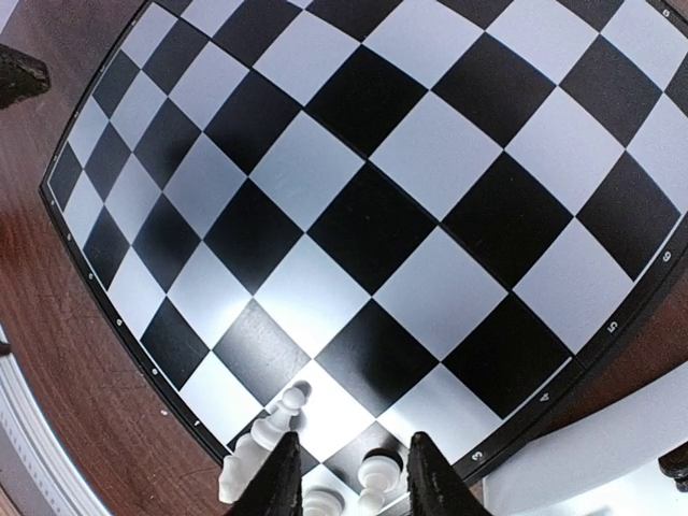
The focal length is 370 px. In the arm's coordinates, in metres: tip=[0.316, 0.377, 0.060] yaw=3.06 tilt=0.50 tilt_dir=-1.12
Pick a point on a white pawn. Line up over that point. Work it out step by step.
White pawn: at (378, 472)
Where the gripper would land: (377, 411)
Offset right in the picture ~ 0.002 m
Offset up in the picture ~ -0.022 m
Picture right, in the arm's axes = (cos(yaw), sin(yaw)) = (cos(3.06), sin(3.06)) = (-0.997, 0.082)
Picture up, in the arm's axes = (-sin(yaw), cos(yaw)) = (-0.082, -0.997)
Move = offset right * picture right + offset up * picture up = 0.002 * (-0.997, 0.082) + (-0.022) * (-0.082, -0.997) = (0.000, 0.022) m
New position = tip + move = (0.316, 0.377) + (0.000, 0.022) = (0.316, 0.399) m
Length of the move = sqrt(0.000**2 + 0.022**2) = 0.022 m
Already lined up (within 0.02 m)? 0.022 >= 0.02, so no
